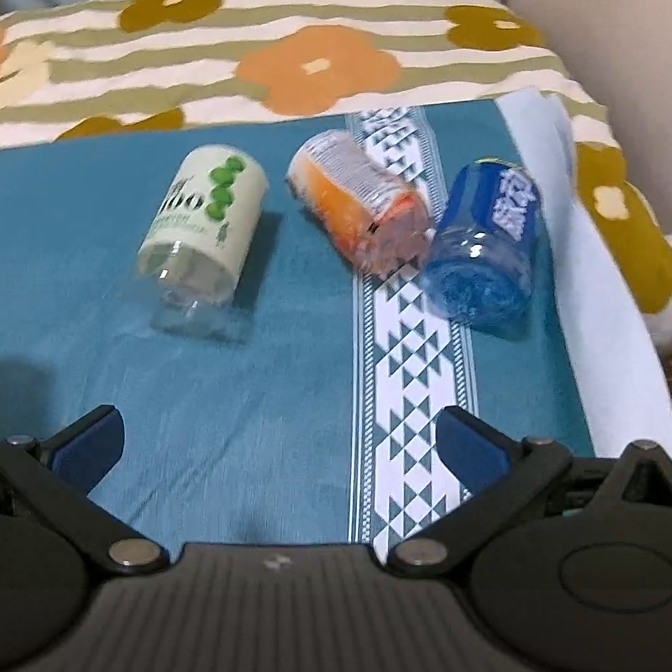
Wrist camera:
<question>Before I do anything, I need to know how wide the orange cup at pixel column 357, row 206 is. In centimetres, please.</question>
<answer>I'd estimate 5.4 centimetres.</answer>
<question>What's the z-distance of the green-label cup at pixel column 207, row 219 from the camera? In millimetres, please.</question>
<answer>It's about 272 millimetres away.</answer>
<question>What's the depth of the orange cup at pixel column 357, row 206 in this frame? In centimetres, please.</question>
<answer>Roughly 27.2 centimetres.</answer>
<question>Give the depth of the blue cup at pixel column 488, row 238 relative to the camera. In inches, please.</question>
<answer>It's about 9.5 inches away.</answer>
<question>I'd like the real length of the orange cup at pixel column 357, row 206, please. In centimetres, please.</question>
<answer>About 10.1 centimetres, I think.</answer>
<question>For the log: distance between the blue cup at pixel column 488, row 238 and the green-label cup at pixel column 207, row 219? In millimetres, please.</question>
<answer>155 millimetres or so.</answer>
